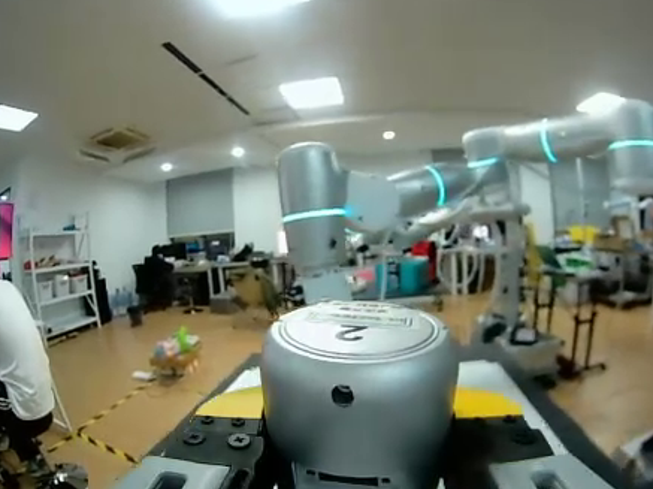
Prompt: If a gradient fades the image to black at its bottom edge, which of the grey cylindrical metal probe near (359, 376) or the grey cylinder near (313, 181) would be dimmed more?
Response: The grey cylindrical metal probe

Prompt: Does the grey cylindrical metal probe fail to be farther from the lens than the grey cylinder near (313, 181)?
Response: Yes

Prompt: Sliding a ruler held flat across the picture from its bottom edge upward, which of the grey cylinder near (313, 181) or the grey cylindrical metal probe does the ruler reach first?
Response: The grey cylindrical metal probe

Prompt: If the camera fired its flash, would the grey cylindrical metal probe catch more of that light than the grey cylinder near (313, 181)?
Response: Yes

